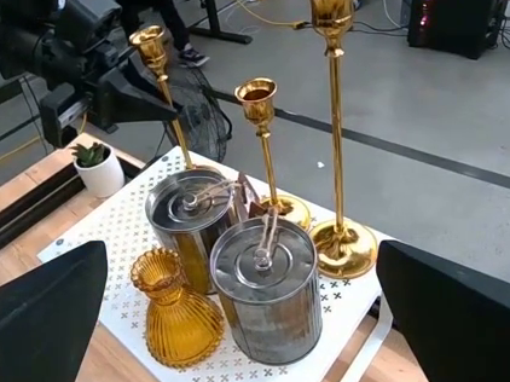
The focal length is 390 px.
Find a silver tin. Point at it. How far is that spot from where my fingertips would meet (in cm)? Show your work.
Where the fingertips would meet: pixel (249, 255), depth: about 10.9 cm
Silver tin: pixel (271, 301), depth: about 25.1 cm
Ahead = object depth - fingertip depth = 25.1 - 10.9 = 14.2 cm
Right of the fingertips: about 2.8 cm
Down from the fingertips: about 5.4 cm
Total distance = sqrt(ahead^2 + right^2 + down^2) = sqrt(14.2^2 + 2.8^2 + 5.4^2) = 15.4 cm
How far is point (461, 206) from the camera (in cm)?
158.8
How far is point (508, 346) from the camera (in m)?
0.067
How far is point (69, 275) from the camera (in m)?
0.083
